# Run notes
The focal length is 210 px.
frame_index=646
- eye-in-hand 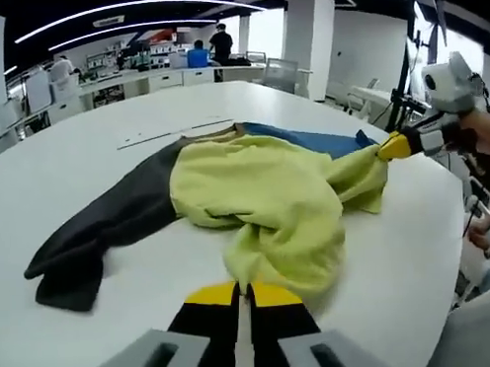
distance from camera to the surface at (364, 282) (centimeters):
16.7
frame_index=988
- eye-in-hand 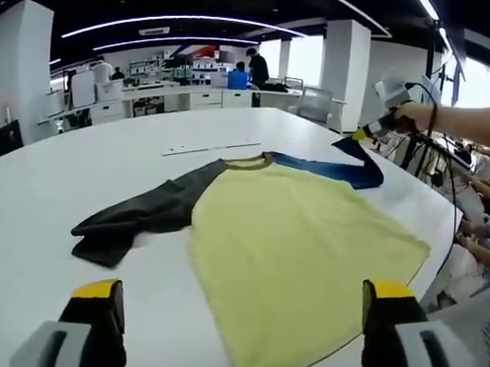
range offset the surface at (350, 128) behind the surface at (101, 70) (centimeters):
134.4
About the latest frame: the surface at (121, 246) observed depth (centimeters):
24.3
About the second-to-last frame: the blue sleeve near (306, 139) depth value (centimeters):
43.7
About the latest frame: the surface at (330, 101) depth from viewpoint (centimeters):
261.4
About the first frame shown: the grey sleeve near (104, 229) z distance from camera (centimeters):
18.9
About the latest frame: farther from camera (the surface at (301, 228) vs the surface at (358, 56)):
surface at (358, 56)
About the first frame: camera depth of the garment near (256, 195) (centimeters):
23.6
